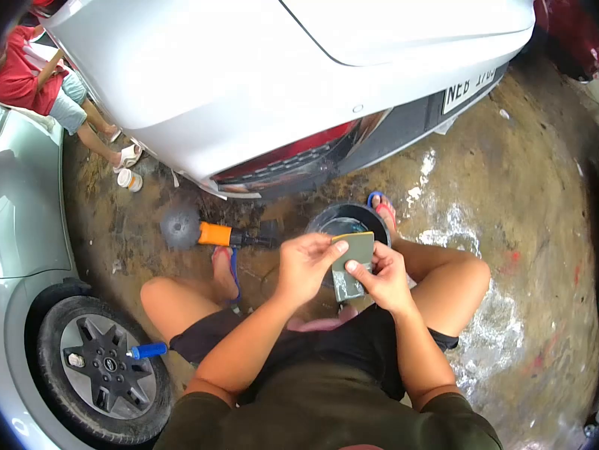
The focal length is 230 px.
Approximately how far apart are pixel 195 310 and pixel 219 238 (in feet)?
1.434

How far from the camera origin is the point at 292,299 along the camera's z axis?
0.339 metres

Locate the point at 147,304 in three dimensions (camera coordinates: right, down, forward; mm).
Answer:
(-334, 171, 402)

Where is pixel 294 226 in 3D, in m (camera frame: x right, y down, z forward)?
(-0.021, 0.006, 0.922)

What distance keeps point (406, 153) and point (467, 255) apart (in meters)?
0.625

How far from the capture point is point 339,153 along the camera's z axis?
0.447 m

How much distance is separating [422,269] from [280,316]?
0.419 meters

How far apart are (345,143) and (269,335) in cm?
37.3

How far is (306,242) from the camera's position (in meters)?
0.360

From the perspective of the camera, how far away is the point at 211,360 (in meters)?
0.313

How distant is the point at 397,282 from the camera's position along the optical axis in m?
0.342

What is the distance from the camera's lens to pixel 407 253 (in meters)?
0.651

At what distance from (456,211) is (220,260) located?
1010 millimetres

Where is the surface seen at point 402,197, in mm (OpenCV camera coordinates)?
(426, -117, 889)

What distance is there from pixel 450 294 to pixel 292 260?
1.086ft

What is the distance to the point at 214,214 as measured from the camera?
38.40 inches

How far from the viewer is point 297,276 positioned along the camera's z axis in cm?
34.0

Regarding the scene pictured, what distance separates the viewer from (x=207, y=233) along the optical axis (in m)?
0.840
